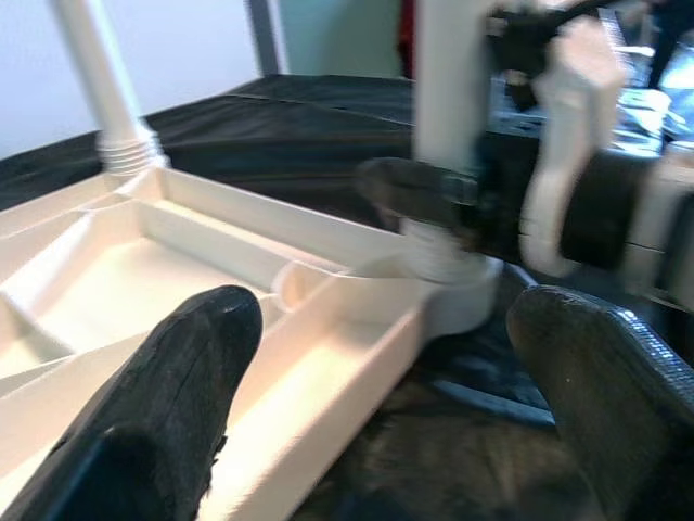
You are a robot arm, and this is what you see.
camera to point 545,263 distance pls 17.3 centimeters.
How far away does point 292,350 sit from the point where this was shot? 20.9 centimeters.
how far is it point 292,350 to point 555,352 14.4 centimeters.
